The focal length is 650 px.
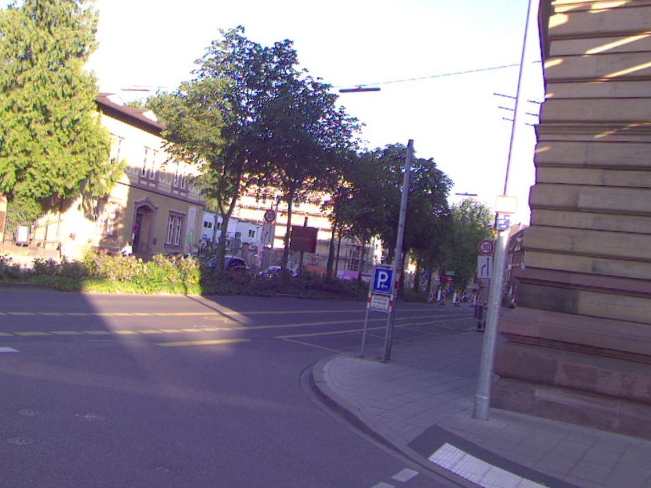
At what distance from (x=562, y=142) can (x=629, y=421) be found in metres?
3.43

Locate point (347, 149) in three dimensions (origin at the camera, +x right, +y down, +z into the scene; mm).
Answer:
(1131, -5060, 36769)

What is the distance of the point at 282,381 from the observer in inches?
370

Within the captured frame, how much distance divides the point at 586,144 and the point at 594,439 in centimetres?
350

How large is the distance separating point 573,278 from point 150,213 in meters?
44.0

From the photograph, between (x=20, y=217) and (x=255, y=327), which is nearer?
(x=255, y=327)

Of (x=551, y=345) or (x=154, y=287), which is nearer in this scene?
(x=551, y=345)

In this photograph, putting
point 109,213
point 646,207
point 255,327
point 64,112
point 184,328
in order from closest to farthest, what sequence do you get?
1. point 646,207
2. point 184,328
3. point 255,327
4. point 64,112
5. point 109,213

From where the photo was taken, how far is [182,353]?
10.3 meters

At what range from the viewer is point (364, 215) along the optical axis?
4229 centimetres

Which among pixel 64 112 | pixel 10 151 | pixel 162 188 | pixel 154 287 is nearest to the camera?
pixel 154 287

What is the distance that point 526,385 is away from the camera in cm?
863

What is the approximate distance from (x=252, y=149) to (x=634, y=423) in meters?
17.4

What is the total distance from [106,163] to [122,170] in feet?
3.43

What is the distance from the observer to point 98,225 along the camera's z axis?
143ft

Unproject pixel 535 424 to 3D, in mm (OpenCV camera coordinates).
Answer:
(2463, 2080, 7987)

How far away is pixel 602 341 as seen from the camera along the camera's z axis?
8197 mm

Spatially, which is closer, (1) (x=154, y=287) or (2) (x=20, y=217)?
(1) (x=154, y=287)

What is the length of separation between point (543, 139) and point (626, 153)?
3.24ft

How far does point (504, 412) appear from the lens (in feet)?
27.7

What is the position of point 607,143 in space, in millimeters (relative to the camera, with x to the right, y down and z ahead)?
(3493, -1208, 8628)

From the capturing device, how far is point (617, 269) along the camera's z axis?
8408 millimetres

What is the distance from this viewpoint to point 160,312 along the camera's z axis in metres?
15.8
